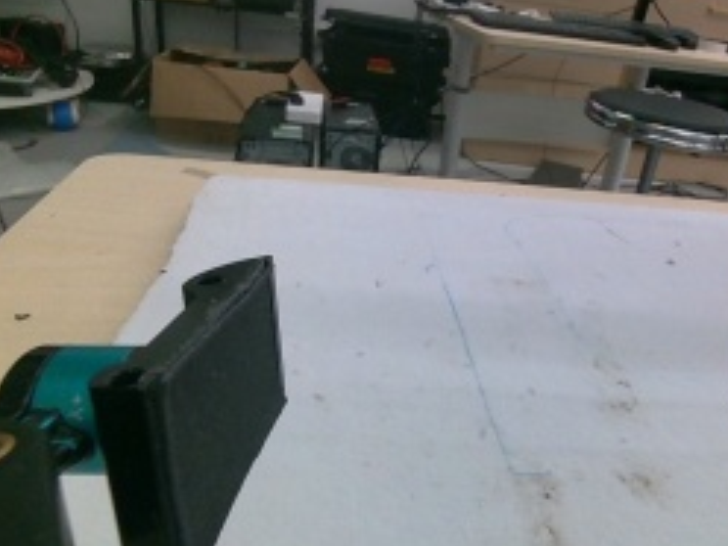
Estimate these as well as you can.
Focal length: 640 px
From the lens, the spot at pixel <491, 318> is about 0.30 meters away.
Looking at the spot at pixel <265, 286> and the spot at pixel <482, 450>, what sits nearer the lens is the spot at pixel <265, 286>.
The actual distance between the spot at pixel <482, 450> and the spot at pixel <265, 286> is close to 0.14 meters.
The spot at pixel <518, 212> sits 0.42 meters from the camera.
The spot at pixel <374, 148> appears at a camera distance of 1.76 meters.
